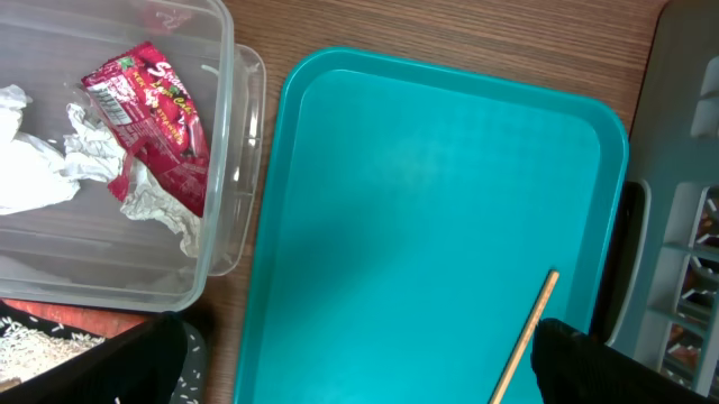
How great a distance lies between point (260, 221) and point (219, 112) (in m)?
0.119

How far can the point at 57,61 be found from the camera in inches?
11.29

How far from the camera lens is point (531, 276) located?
0.336m

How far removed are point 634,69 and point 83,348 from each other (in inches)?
21.48

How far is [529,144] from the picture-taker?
32.5 cm

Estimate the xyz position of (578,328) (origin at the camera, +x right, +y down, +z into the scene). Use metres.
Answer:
(0.200, 0.115, 0.334)

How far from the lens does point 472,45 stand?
1.037 ft

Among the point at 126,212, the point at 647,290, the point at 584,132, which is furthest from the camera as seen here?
the point at 584,132

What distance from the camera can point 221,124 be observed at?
20.3 centimetres

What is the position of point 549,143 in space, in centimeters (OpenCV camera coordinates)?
(17.0, -5.4, 32.6)

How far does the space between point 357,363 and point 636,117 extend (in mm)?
339

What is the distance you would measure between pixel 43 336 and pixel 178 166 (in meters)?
0.191

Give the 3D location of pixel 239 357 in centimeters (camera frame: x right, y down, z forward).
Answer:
(-10.4, 13.2, 31.2)

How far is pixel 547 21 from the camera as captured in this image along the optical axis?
32.0 cm

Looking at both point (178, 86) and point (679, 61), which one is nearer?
point (178, 86)

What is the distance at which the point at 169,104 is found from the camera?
27.9 cm

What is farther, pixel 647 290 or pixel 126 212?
pixel 647 290

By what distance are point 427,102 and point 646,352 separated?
269 millimetres

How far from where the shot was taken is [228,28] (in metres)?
0.202

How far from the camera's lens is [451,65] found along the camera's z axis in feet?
1.036

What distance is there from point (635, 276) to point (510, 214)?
112 millimetres

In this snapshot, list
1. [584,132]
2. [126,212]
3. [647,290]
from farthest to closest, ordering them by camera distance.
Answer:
1. [584,132]
2. [647,290]
3. [126,212]
